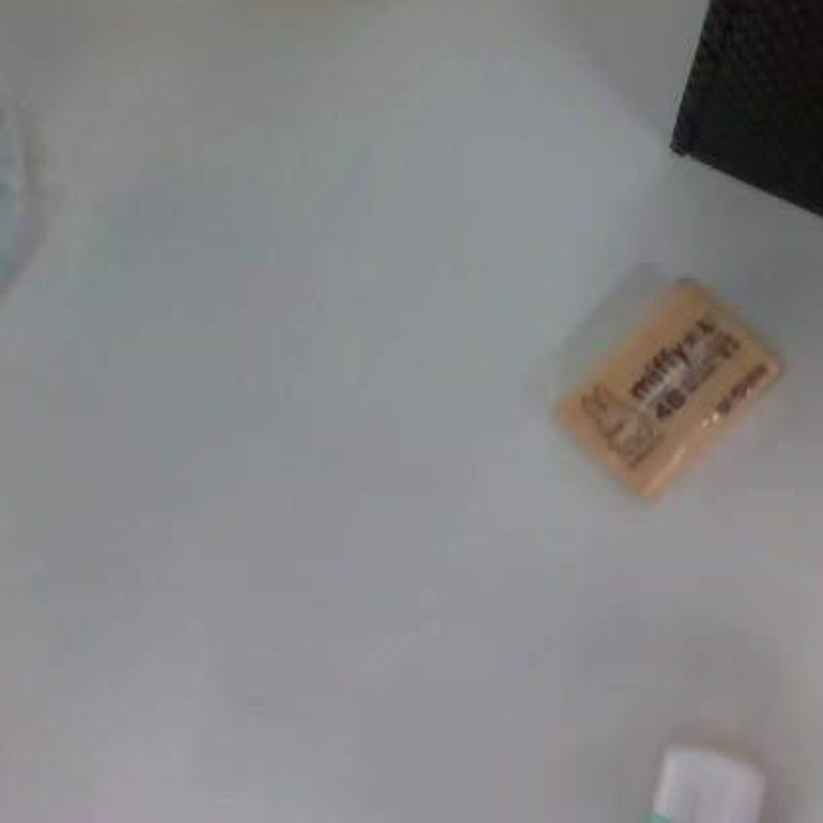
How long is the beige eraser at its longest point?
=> 32 millimeters.
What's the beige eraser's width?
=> 22 millimeters.
